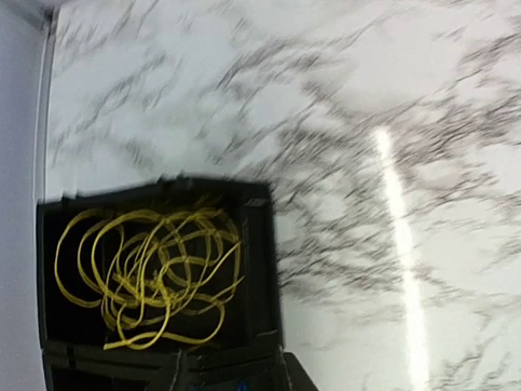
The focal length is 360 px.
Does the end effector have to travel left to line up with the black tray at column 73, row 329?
yes
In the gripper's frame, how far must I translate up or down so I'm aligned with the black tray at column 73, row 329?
13.2 centimetres down
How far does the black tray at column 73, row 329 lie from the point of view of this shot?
about 26.1 centimetres
